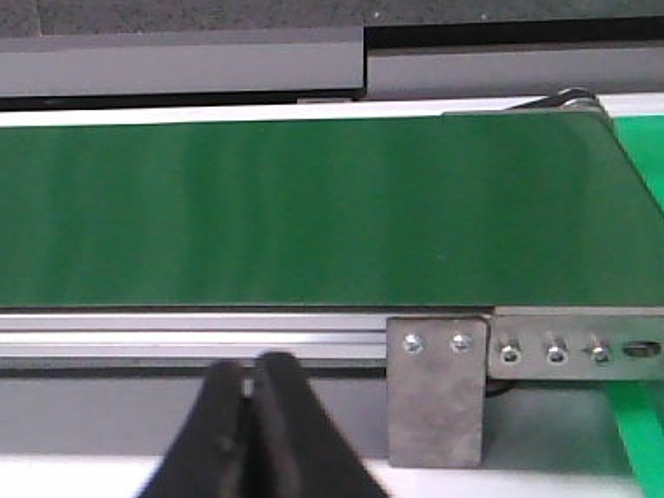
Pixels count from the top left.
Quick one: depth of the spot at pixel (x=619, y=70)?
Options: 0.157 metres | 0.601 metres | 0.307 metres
0.601 metres

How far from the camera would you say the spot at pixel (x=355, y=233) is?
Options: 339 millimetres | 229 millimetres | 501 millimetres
339 millimetres

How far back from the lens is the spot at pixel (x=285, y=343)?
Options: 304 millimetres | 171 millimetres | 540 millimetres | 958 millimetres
304 millimetres

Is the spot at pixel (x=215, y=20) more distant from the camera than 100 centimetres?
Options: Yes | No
No

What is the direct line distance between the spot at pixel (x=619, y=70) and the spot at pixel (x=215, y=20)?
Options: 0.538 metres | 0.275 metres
0.275 metres

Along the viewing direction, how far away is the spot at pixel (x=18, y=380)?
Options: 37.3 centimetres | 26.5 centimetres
37.3 centimetres

